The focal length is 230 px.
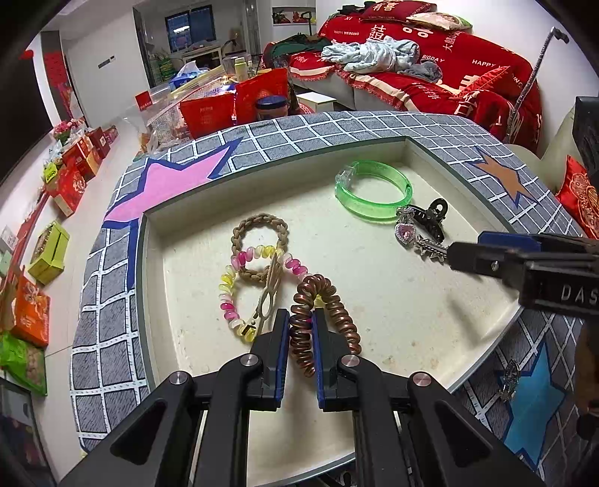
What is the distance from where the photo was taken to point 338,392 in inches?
2.69

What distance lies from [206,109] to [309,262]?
1.915 ft

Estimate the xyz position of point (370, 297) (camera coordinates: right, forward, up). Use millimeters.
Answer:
(46, 149, -28)

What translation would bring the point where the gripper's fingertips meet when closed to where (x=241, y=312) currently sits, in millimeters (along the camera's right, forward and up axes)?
(-40, 17, -2)

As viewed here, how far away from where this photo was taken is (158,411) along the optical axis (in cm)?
5.1

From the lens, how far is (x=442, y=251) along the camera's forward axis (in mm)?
160

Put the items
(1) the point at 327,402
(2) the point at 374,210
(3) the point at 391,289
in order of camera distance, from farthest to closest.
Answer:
(2) the point at 374,210 > (3) the point at 391,289 > (1) the point at 327,402

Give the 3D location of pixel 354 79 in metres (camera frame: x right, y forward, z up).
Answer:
(0.330, 1.119, 1.114)

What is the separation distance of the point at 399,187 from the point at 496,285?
13.6 cm

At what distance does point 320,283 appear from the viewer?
0.128 metres

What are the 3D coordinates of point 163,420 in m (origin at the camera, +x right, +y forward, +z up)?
(-0.041, 0.046, -0.048)

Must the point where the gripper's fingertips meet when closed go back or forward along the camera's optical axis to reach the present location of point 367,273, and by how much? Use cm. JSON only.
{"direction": "forward", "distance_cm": 3.0}

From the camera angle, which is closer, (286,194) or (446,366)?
(446,366)

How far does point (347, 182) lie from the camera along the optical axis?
206 millimetres

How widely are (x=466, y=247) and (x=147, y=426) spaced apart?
0.569ft

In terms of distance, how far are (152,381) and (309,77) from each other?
2127 millimetres

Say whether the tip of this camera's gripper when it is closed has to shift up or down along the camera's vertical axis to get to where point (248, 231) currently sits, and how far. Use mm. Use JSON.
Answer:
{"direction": "up", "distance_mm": 56}

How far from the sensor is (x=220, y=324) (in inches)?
5.63

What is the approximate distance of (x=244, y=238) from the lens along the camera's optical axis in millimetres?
183

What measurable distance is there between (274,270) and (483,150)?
0.439m

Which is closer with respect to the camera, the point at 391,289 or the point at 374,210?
the point at 391,289

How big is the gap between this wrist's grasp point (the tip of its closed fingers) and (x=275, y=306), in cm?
2.4

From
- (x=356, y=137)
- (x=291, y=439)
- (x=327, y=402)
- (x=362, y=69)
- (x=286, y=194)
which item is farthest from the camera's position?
(x=362, y=69)

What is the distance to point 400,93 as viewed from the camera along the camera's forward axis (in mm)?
889

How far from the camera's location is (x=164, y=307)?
0.481 feet

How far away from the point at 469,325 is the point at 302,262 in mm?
135

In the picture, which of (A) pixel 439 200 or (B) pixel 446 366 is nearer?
(B) pixel 446 366
